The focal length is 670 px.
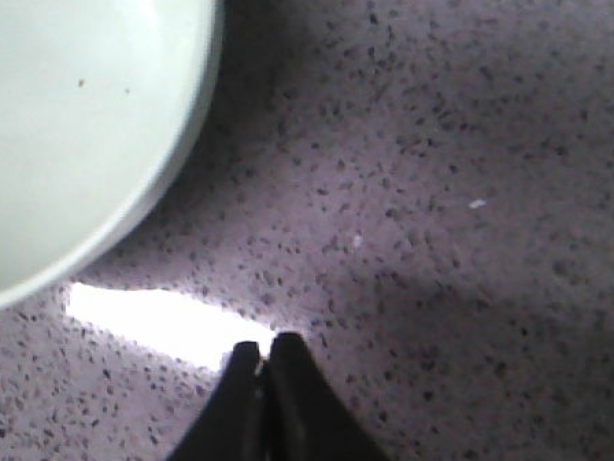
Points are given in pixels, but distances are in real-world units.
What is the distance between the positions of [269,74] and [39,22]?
0.068 metres

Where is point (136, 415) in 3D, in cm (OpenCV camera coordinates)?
(-4.6, 5.0, 18.3)

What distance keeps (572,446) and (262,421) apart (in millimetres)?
110

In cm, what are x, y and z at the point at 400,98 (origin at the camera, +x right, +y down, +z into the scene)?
(2.5, -3.5, 17.8)

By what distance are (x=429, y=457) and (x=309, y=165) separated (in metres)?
0.079

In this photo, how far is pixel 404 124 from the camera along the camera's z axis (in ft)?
0.581

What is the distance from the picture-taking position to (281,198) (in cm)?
18.1

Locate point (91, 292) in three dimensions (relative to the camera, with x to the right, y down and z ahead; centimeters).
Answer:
(-6.0, 1.7, 18.6)

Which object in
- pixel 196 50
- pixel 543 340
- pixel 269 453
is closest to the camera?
pixel 269 453

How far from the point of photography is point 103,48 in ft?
0.604

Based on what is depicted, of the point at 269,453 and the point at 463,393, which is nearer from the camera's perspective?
the point at 269,453

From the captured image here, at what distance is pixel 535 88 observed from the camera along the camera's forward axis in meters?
0.174

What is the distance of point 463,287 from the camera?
17.4cm

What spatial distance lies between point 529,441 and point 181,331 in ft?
0.300

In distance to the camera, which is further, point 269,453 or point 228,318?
point 228,318

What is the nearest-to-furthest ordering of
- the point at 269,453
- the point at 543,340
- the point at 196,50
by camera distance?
the point at 269,453 → the point at 196,50 → the point at 543,340

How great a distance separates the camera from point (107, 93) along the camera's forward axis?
183 millimetres

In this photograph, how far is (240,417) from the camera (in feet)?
0.283

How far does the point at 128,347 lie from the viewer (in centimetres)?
18.4

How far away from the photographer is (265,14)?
0.600 ft

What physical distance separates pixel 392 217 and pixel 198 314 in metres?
0.058

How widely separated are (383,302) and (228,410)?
0.305ft
